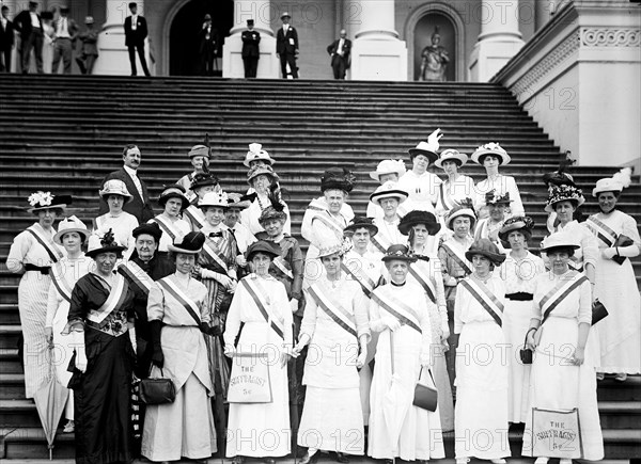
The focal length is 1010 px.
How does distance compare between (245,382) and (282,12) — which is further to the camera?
(282,12)

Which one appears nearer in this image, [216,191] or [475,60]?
[216,191]

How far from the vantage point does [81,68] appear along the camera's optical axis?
2392 centimetres

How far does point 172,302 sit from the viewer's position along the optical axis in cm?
877

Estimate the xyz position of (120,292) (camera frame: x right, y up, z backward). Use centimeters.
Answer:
(-171, -52, -863)

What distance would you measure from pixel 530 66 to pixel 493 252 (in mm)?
10146

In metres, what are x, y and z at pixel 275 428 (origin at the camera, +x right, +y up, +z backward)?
(-0.40, -1.72, -8.84)

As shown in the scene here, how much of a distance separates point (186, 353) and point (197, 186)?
2.39 metres

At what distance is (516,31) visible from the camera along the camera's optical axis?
24609mm

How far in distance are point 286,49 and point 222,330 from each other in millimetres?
13968

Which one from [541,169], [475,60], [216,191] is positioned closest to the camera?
[216,191]

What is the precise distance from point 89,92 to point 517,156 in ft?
26.2

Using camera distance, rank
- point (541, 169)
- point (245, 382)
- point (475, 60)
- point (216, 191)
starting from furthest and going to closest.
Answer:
point (475, 60)
point (541, 169)
point (216, 191)
point (245, 382)

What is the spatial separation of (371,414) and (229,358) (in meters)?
1.49

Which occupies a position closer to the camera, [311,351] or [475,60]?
[311,351]

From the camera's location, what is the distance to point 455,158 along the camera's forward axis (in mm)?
11312

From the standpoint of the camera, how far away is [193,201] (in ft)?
35.3

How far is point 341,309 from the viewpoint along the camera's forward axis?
29.3 feet

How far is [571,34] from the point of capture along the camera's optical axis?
1686cm

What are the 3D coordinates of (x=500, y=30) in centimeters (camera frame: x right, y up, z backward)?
(435, 488, -2445)

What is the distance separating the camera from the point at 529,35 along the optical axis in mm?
28469

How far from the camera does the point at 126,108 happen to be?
1791cm

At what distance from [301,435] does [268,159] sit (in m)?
3.64
